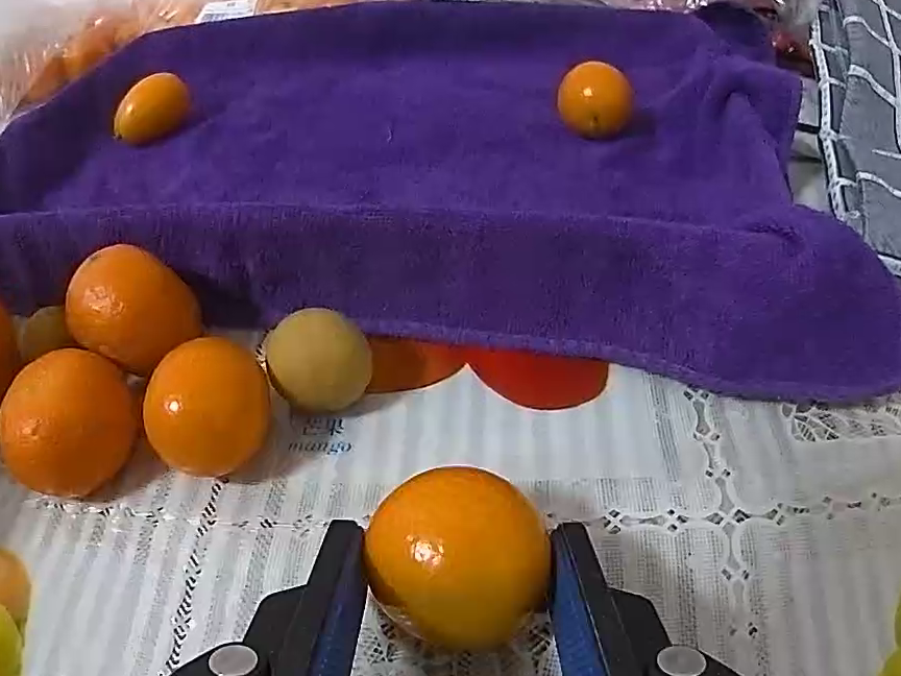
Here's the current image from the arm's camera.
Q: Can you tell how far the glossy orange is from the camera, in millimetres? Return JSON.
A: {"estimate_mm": 103}
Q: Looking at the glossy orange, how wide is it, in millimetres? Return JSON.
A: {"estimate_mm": 33}
